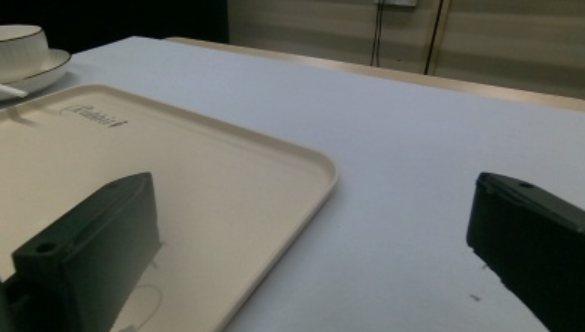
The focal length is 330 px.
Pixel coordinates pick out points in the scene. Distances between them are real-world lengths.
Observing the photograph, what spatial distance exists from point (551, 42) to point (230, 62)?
133.5 centimetres

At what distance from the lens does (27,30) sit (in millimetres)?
449

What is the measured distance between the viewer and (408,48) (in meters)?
1.49

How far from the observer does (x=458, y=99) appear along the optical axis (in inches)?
15.86

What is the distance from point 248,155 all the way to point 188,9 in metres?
1.16

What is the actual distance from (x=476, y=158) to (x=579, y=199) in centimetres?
7.6

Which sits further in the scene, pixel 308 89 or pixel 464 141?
pixel 308 89

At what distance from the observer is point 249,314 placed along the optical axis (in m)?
0.17

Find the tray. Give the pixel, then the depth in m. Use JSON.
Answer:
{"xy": [191, 169], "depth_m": 0.276}

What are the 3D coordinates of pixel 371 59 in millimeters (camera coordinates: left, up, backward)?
(-386, 523, -1602)

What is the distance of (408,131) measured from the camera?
335 millimetres

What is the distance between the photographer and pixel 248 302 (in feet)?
0.59

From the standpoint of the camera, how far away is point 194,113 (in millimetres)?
340

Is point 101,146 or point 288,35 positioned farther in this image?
point 288,35

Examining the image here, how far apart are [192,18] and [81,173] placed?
3.801ft

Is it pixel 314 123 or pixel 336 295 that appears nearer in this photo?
pixel 336 295

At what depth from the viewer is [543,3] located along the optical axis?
120.9cm

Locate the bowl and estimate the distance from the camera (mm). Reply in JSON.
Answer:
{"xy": [3, 50], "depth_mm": 384}

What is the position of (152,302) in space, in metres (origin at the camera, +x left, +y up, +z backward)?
(0.077, -0.075, -0.176)
